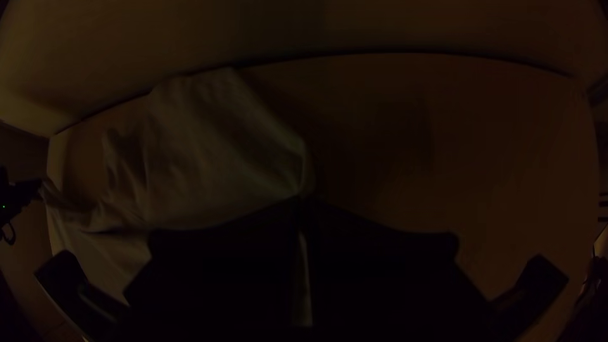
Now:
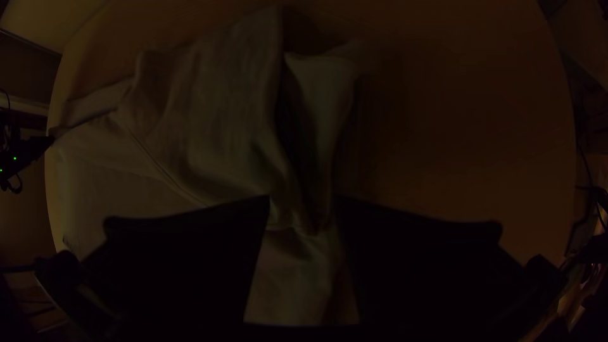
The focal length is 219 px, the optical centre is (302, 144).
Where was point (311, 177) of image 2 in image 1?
moved
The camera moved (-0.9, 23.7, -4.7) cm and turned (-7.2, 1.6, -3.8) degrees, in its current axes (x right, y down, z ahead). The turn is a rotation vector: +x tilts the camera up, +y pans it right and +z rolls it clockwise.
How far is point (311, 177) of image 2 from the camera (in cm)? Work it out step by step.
Same point in image 1: it moved, so can't triangulate
Depth ≈ 10.6 cm
